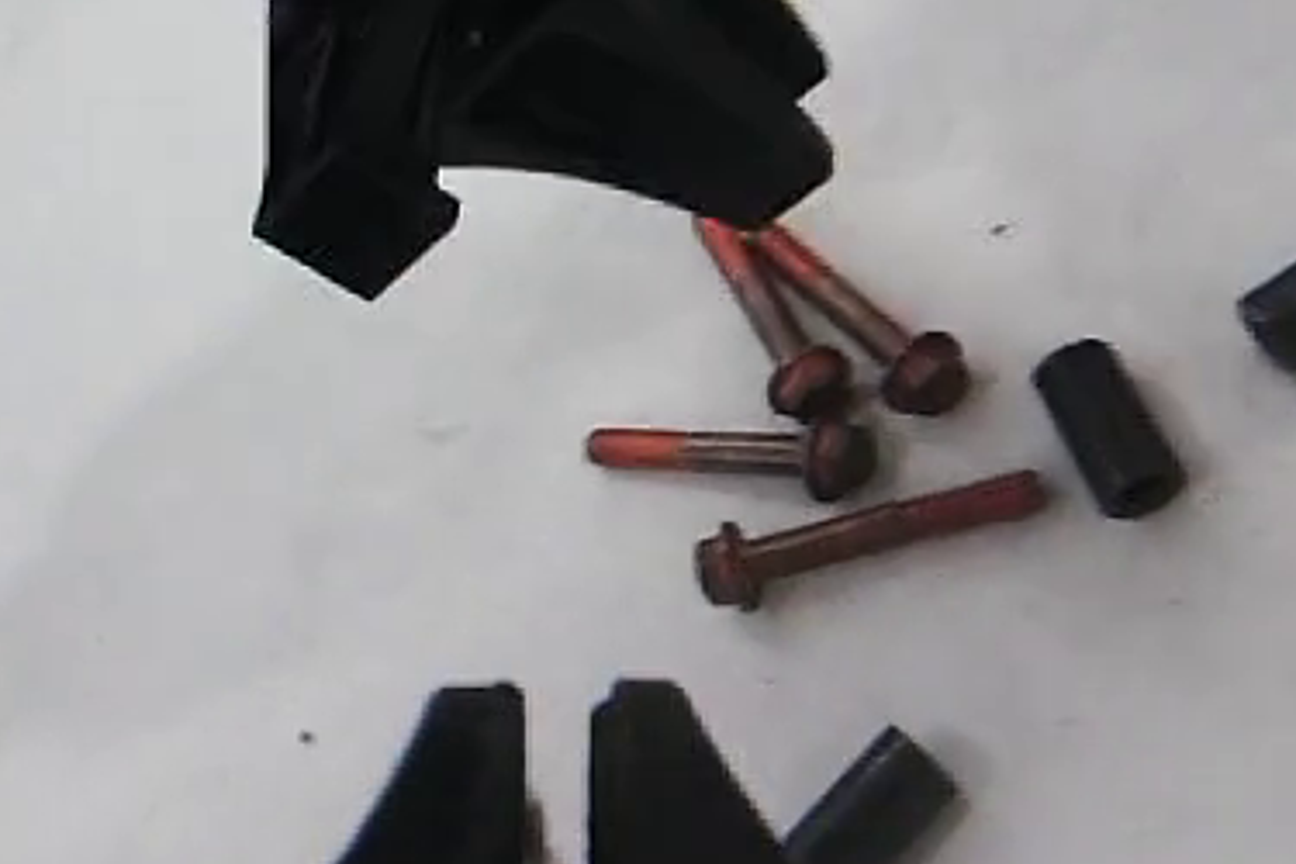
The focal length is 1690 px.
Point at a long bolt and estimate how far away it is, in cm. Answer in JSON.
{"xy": [737, 565], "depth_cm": 37.0}
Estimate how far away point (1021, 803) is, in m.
0.328
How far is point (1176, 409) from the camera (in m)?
0.351
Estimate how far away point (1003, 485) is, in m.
0.354
